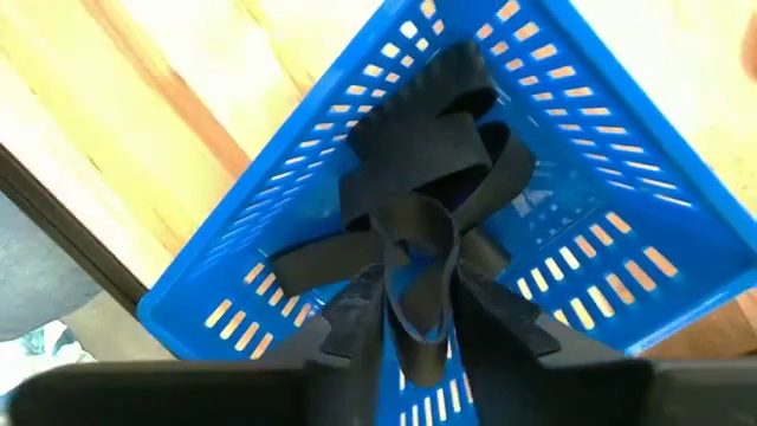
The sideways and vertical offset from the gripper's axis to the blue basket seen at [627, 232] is 2.9 inches right and 0.1 inches up.
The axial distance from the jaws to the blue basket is 1.0 inches.
